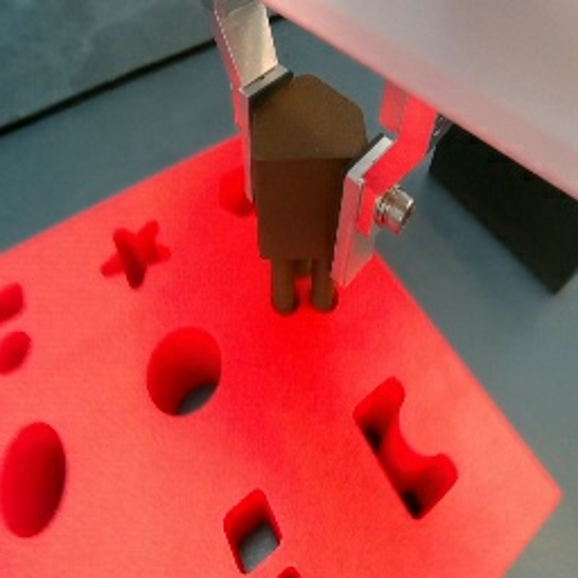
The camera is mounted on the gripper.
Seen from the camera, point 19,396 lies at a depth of 161 mm.
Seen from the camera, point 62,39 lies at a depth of 340 mm.
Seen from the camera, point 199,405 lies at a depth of 210 mm.
